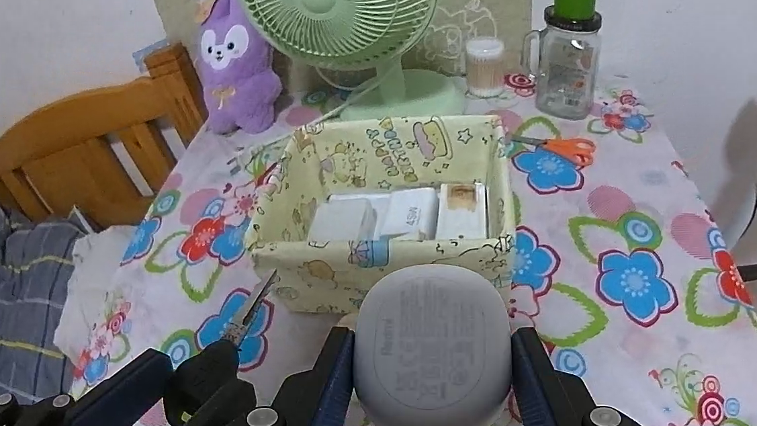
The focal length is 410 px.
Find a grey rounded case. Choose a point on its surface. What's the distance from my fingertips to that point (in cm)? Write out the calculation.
Where the fingertips would meet: at (435, 348), depth ≈ 12.9 cm
Grey rounded case: at (433, 359), depth ≈ 10.6 cm
Ahead = object depth − fingertip depth = 10.6 − 12.9 = -2.3 cm
Right of the fingertips ≈ -0.1 cm
Down from the fingertips ≈ -0.3 cm
Total distance = √(ahead² + right² + down²) = √((-2.3)² + (-0.1)² + (-0.3)²) = 2.3 cm
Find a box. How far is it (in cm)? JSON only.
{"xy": [316, 281], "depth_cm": 30.9}
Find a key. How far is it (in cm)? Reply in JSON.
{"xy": [205, 379], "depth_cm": 12.5}
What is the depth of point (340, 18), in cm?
35.3
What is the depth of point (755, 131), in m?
0.66
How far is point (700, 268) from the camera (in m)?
0.34
